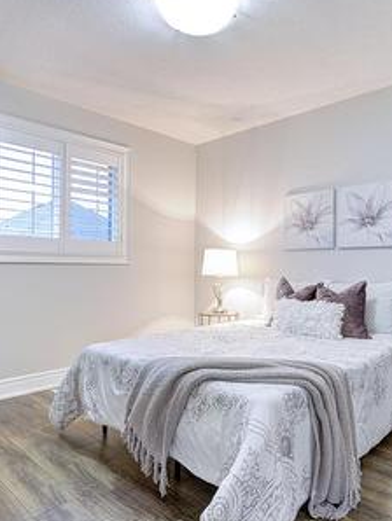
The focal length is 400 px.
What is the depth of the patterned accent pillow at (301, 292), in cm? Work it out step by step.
Edges: (276, 288), (316, 295)
Real size ≈ 31.6 cm
Apparent size = sqrt((316 - 276)^2 + (295 - 288)^2) = 41 px
Depth = focal length * real size / apparent size = 400 * 31.6 / 41 = 308.3 cm
